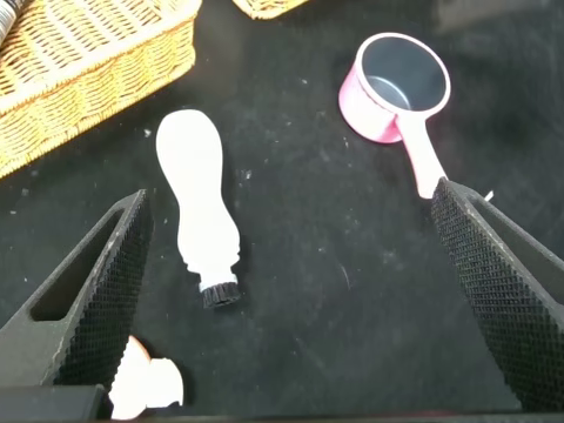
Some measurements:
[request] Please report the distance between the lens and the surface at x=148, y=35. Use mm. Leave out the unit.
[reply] 271
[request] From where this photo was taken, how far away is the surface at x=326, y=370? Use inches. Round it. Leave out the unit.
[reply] 11
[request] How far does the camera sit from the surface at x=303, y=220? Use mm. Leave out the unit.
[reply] 314
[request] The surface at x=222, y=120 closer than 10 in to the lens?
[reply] No
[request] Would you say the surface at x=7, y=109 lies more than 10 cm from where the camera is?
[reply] Yes
